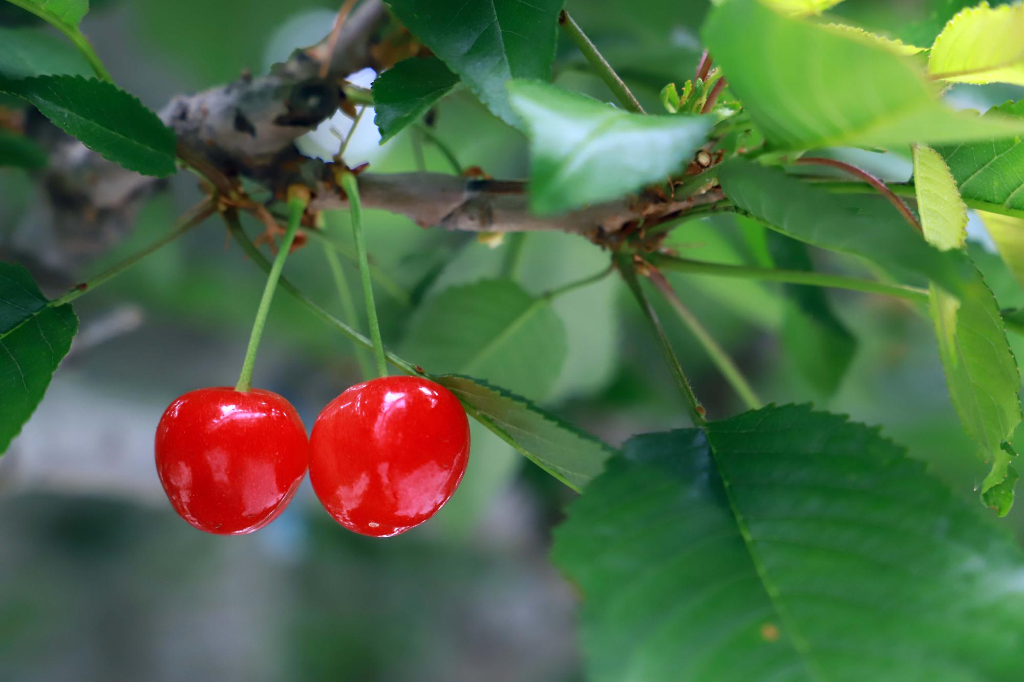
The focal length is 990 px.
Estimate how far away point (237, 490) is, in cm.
13.3
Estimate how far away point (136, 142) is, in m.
0.15
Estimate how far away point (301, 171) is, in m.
0.17
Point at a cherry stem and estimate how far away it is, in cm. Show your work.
Location: (363, 266)
Edge pixels: (347, 170), (382, 375)
Apparent size = √((382 - 347)² + (375 - 170)²) = 208 px
True size ≈ 3.1 cm
Distance from the camera = focal length · true size / apparent size = 990 · 3.1 / 208 = 14.8 cm
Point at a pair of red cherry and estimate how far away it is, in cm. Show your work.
Location: (343, 456)
Edge pixels: (158, 462), (466, 449)
Apparent size = √((466 - 158)² + (462 - 449)²) = 308 px
True size ≈ 4.1 cm
Distance from the camera = focal length · true size / apparent size = 990 · 4.1 / 308 = 13.2 cm
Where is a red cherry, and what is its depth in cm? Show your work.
Location: (389, 455)
Edge pixels: (327, 510), (452, 395)
Apparent size = √((452 - 327)² + (510 - 395)²) = 170 px
True size ≈ 2.2 cm
Distance from the camera = focal length · true size / apparent size = 990 · 2.2 / 170 = 12.8 cm
